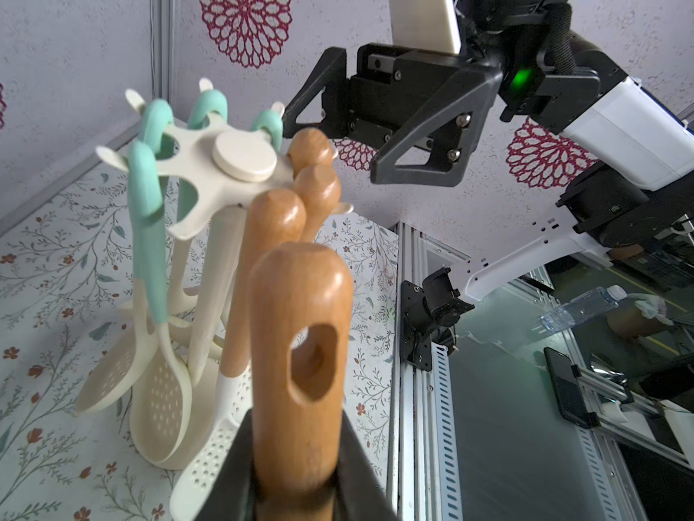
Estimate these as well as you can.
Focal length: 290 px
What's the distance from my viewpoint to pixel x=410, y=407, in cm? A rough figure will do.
around 55 centimetres

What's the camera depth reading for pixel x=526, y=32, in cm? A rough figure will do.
around 24 centimetres

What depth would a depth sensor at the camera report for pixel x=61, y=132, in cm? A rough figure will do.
around 45 centimetres

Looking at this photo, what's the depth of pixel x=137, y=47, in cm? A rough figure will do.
around 54 centimetres

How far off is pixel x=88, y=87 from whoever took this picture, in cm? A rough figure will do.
around 47 centimetres

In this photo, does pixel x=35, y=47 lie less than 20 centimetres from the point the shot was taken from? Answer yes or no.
no

